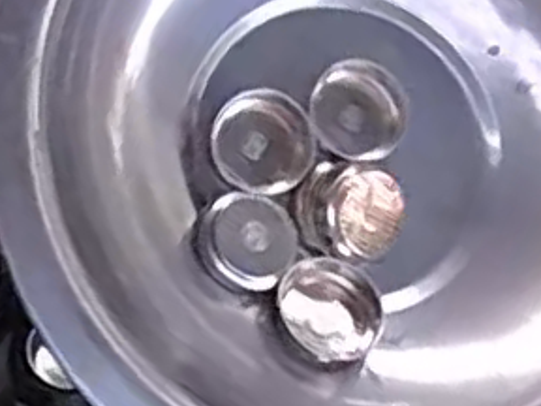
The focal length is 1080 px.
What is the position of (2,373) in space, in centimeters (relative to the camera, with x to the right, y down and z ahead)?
(-14.1, 8.9, 56.9)

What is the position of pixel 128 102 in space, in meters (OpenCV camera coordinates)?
(-0.059, -0.042, 0.444)

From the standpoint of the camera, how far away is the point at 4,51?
398mm

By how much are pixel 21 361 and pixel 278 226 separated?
0.184 metres

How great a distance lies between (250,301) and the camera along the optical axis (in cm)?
44.4

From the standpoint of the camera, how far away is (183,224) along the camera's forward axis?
1.459 ft

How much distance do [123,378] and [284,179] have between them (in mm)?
122

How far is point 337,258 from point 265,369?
64 millimetres

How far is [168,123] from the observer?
0.457 metres

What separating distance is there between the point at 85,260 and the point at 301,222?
0.106 meters

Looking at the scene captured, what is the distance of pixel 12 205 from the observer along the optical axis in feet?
1.272

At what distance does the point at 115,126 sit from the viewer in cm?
43.8

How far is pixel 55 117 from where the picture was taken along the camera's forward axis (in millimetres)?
414

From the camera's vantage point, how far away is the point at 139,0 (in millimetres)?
455

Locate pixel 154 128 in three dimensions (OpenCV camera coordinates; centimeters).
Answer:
(-4.9, -3.1, 45.2)

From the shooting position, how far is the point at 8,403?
1.857 ft

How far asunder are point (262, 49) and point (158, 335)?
6.37 inches

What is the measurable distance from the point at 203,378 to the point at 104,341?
0.137 ft
